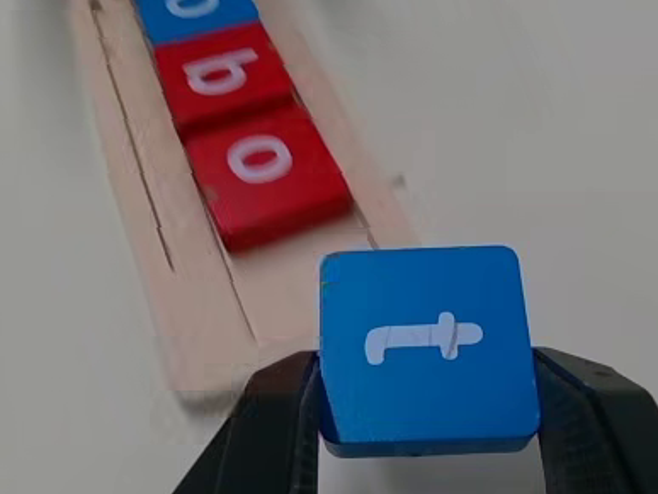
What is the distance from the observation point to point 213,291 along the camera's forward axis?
148 mm

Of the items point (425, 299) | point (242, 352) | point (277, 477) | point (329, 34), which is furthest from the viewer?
point (329, 34)

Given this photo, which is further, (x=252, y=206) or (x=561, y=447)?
(x=252, y=206)

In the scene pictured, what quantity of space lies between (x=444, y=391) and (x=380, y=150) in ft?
0.30

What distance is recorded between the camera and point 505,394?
89 millimetres

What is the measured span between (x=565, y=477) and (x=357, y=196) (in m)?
0.10

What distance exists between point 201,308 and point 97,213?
1.62 inches

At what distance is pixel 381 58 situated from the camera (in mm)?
193

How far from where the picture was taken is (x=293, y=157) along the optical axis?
0.532 ft

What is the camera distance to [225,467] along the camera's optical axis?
6.8cm

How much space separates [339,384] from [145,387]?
0.201 feet

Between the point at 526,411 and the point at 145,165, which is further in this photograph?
the point at 145,165

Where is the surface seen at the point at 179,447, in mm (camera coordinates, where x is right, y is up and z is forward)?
(-29, -40, 130)

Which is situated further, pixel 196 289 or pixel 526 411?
pixel 196 289

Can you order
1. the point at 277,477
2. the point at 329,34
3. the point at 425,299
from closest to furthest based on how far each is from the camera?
the point at 277,477
the point at 425,299
the point at 329,34

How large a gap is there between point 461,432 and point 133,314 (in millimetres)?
86

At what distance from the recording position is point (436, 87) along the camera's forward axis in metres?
0.19

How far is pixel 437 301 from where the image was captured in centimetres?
9.7

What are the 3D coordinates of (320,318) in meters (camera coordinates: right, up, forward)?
(-0.001, -0.011, 0.098)

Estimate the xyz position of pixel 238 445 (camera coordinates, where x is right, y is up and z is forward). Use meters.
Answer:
(-0.010, -0.021, 0.071)

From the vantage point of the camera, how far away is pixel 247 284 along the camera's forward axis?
14.9 cm

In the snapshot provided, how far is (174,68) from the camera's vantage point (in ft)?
0.59

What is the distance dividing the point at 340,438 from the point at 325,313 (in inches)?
0.74
